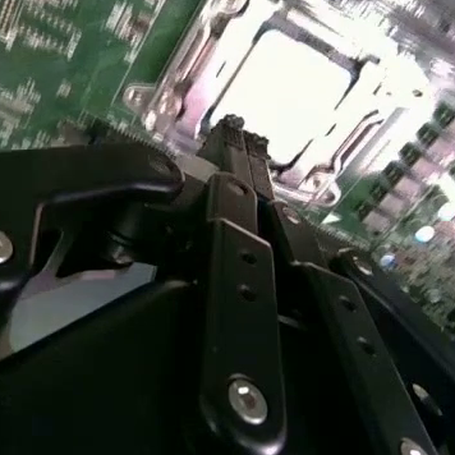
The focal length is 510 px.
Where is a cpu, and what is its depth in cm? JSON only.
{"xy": [295, 87], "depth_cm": 18.7}
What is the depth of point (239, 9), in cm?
17.4
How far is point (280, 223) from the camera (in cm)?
11.7
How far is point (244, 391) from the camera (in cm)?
6.4
